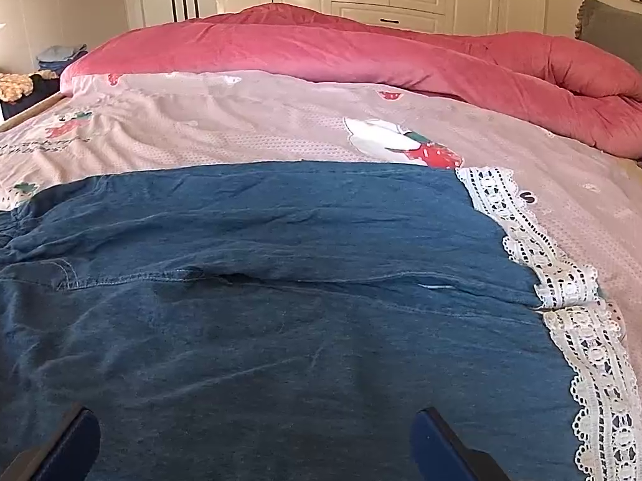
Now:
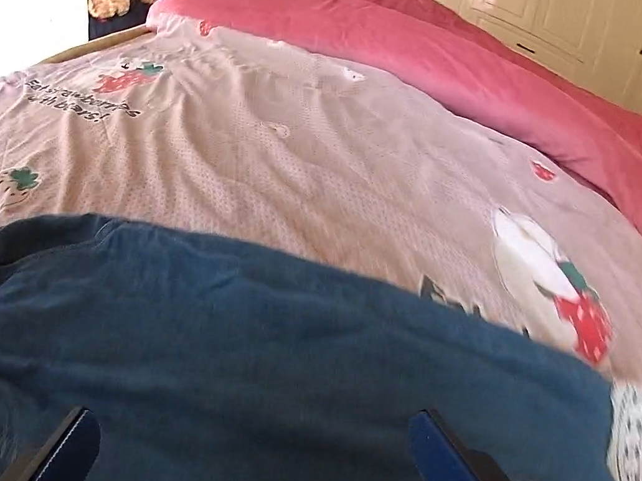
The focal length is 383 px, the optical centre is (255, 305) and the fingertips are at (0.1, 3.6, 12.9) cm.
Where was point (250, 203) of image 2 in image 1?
[184, 155]
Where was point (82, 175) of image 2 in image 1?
[68, 174]
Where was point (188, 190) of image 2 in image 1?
[144, 161]
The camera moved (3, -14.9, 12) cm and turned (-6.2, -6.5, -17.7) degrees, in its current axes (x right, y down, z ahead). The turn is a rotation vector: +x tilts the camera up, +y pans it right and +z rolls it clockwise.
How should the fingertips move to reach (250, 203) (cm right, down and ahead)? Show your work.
In image 1: (184, 155)
Lens distortion: too large to triangulate
Depth by eye: about 27.4 cm
Right of the camera: about -0.4 cm
Down from the camera: about -7.6 cm
Offset = (right, down, depth) - fingertips = (-0.4, -7.6, 27.4) - (0.1, 3.6, 12.9) = (-0.5, -11.2, 14.5) cm
Would closing now pinch that exact spot? no
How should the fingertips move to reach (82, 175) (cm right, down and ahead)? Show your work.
In image 1: (68, 174)
Lens distortion: too large to triangulate
Depth by eye: about 28.9 cm
Right of the camera: about -14.8 cm
Down from the camera: about -11.2 cm
Offset = (right, down, depth) - fingertips = (-14.8, -11.2, 28.9) - (0.1, 3.6, 12.9) = (-14.9, -14.8, 16.0) cm
Would closing now pinch that exact spot? no
